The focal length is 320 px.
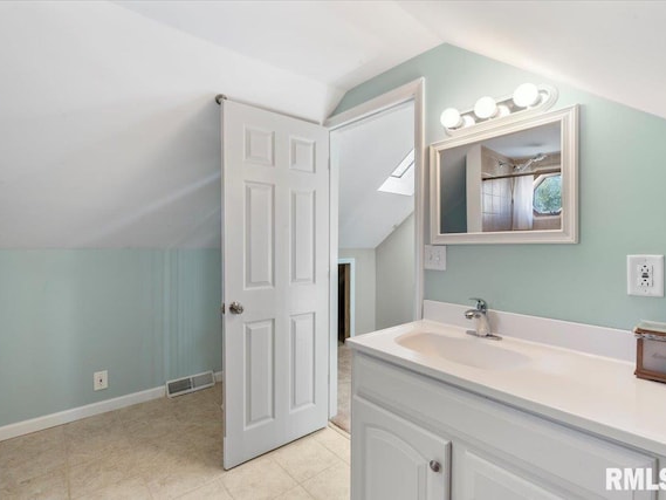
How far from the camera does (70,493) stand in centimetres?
156

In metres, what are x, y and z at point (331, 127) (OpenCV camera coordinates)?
(-0.01, -0.82, 2.15)

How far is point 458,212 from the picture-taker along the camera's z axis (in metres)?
1.49

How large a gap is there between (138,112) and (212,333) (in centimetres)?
190

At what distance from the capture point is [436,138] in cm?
159

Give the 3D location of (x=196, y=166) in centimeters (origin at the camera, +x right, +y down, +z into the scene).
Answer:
(-88, -54, 207)

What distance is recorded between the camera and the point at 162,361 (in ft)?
8.53

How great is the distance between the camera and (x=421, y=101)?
1.62 metres

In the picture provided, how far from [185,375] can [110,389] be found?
535 mm

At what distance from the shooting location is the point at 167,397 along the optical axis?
257 centimetres

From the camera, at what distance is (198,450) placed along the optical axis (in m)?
1.92

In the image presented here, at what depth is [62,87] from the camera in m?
1.40

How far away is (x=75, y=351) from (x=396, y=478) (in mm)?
2303

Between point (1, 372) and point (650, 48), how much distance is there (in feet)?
10.5

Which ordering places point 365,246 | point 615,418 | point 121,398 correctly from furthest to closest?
point 365,246, point 121,398, point 615,418

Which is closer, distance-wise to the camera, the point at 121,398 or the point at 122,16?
the point at 122,16

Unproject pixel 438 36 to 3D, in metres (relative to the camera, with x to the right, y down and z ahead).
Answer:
(0.49, -0.99, 1.50)

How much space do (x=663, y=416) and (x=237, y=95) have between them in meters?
2.05

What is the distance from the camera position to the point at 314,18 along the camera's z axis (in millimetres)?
1382

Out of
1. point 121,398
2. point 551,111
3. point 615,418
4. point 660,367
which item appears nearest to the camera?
point 615,418

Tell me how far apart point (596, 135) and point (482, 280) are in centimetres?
65

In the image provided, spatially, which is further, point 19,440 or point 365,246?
point 365,246

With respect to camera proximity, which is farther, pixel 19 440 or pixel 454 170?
pixel 19 440
